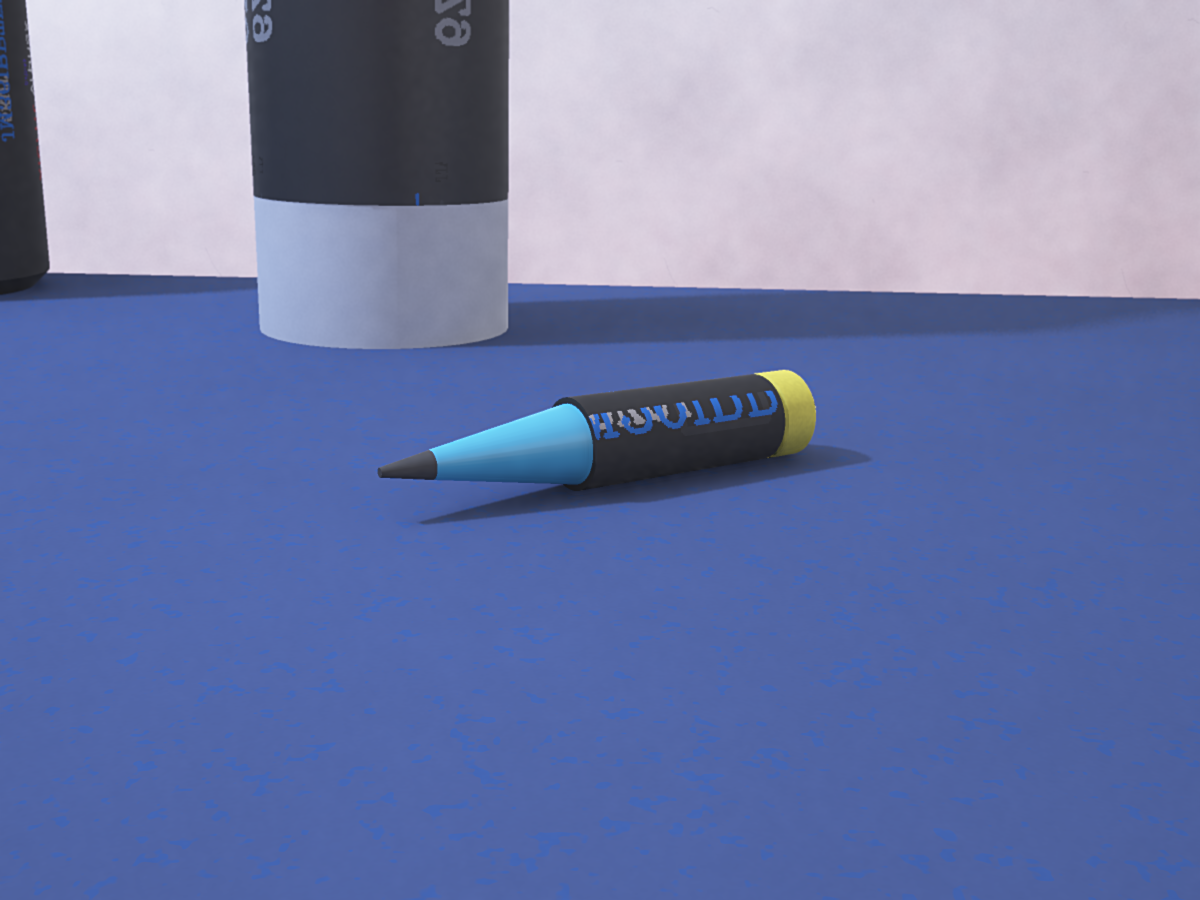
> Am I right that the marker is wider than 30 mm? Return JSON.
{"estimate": false}
